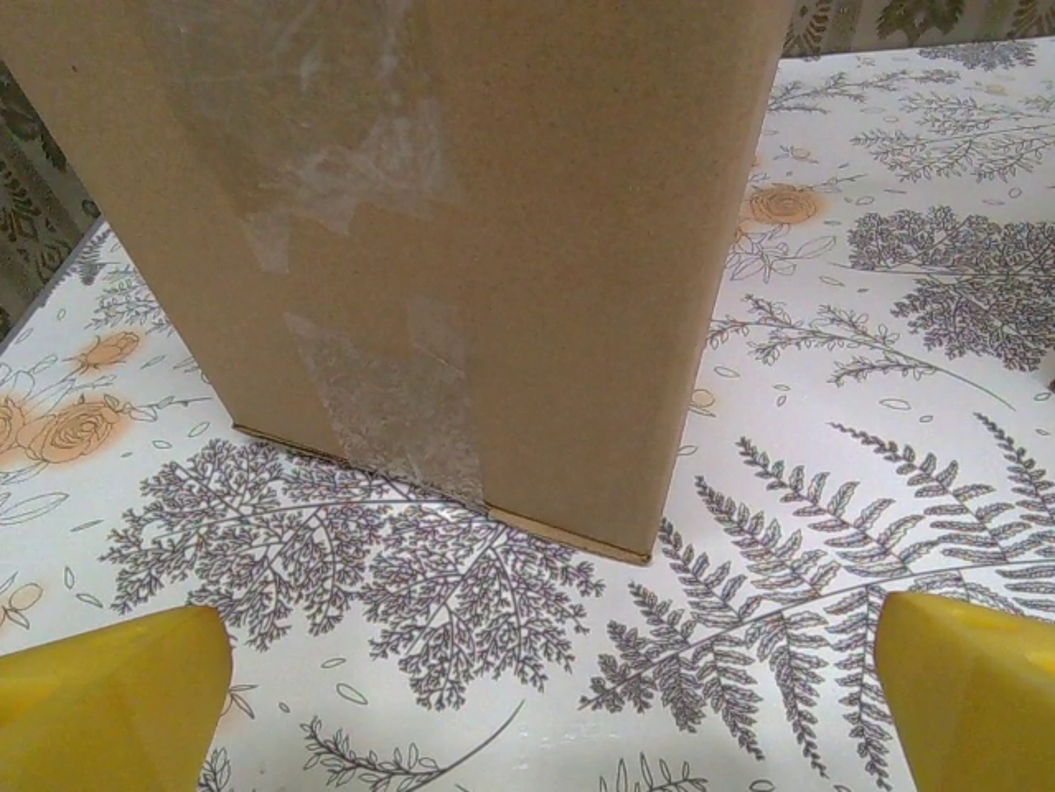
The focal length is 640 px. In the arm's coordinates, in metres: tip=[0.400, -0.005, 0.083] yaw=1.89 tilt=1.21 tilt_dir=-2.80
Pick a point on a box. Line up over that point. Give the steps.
Box: at (426, 226)
Going straight down, the gripper lands at: (567, 758)
Offset right in the picture ≈ -0.017 m
Offset up in the picture ≈ 0.055 m
Picture right, in the arm's axes = (cos(yaw), sin(yaw)) = (cos(1.89), sin(1.89)) = (-0.314, 0.949)
Picture up, in the arm's axes = (-sin(yaw), cos(yaw)) = (-0.949, -0.314)
Move = offset right × picture right + offset up × picture up = -0.017 × (-0.314, 0.949) + 0.055 × (-0.949, -0.314) = (-0.047, -0.033) m
Goal = tip + move = (0.400, -0.005) + (-0.047, -0.033) = (0.353, -0.038) m
Distance to move = √((-0.047)² + (-0.033)²) = 0.057 m
Lined up to begin with (within 0.02 m)? 0.057 ≥ 0.02, so no
